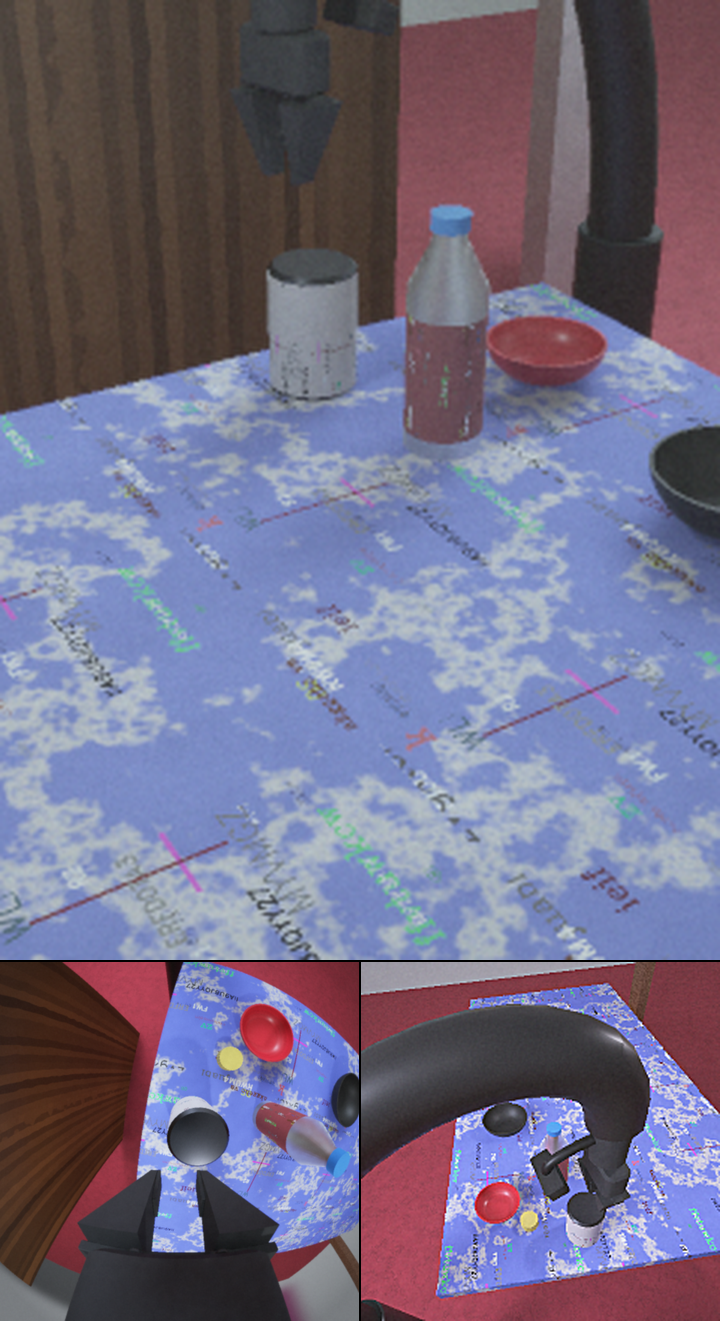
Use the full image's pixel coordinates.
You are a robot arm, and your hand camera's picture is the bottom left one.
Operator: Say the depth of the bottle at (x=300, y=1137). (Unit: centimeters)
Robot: Roughly 15.6 centimeters
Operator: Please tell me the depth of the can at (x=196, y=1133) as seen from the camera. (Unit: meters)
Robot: Roughly 0.182 meters
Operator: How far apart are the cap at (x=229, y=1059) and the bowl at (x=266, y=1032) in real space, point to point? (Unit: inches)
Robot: Roughly 4.0 inches
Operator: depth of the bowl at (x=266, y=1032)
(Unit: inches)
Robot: Roughly 8.7 inches
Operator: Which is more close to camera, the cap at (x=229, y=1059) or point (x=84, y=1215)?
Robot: The cap at (x=229, y=1059)
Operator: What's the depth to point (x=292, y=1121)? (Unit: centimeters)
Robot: Roughly 17.6 centimeters
